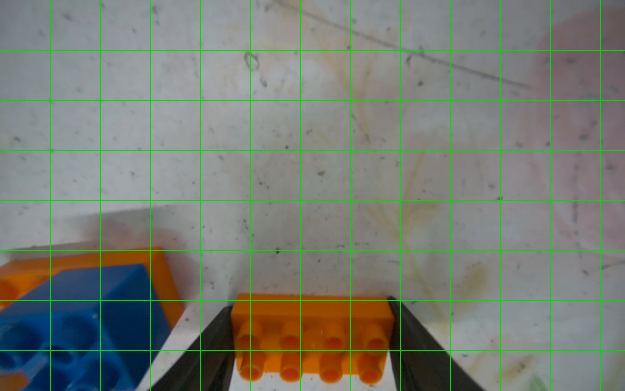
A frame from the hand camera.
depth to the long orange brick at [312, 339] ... 0.09 metres.
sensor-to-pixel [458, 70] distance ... 0.07 metres.
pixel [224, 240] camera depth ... 0.09 metres.
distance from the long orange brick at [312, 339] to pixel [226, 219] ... 0.06 metres.
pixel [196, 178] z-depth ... 0.08 metres.
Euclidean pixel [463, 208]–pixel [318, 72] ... 0.07 metres.
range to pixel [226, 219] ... 0.08 metres.
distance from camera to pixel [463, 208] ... 0.08 metres.
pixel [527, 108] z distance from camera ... 0.07 metres.
